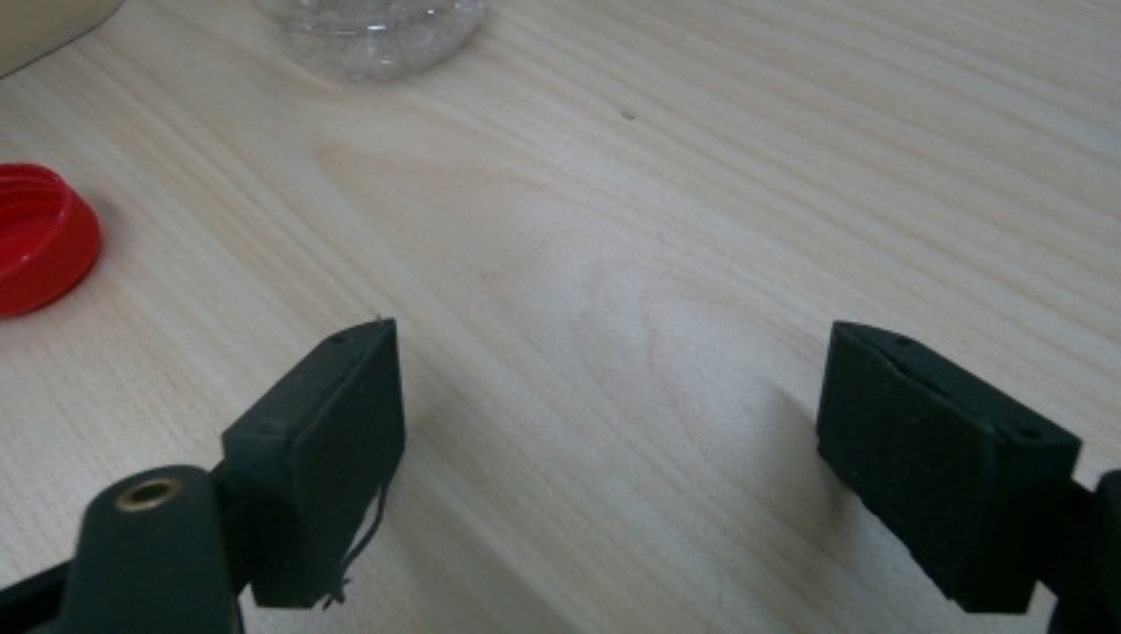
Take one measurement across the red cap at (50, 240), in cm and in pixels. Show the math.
Actual size ≈ 2.8 cm
Endpoints: (50, 170), (50, 302)
Apparent size = 302 − 170 = 132 px
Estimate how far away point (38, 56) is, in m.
0.16
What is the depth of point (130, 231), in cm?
12.7
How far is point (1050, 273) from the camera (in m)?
0.12
